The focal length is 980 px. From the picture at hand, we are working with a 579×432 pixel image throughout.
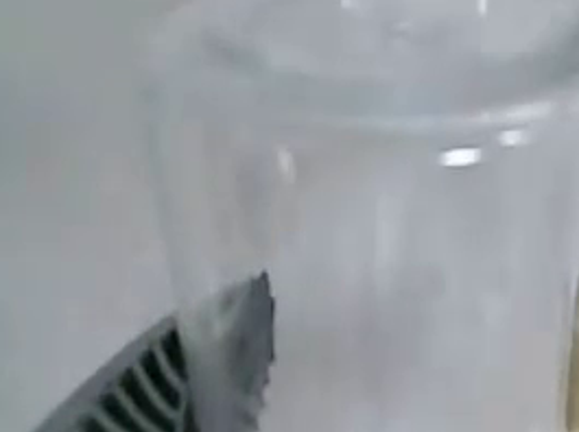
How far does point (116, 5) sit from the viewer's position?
0.572ft

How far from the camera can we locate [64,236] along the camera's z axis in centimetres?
17.5

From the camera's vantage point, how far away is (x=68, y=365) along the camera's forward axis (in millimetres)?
175

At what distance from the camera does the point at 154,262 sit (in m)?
0.174

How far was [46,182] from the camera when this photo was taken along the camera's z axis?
0.576 feet

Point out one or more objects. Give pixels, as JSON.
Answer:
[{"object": "clear bottle", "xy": [400, 134]}]

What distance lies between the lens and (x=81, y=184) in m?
0.175

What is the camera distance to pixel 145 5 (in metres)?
0.174
